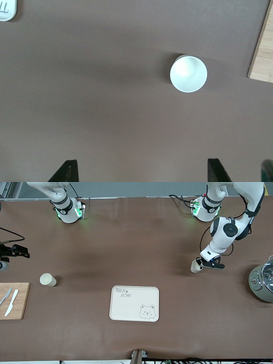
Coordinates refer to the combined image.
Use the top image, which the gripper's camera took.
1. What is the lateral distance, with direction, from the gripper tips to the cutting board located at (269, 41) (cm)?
From here, 26.6 cm right.
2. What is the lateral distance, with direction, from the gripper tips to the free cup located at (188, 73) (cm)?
That's 8.8 cm right.
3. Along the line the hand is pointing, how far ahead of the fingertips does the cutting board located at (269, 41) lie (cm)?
Estimated 34.1 cm.
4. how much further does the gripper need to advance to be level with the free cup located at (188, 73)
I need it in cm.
36.1 cm along the approach axis.
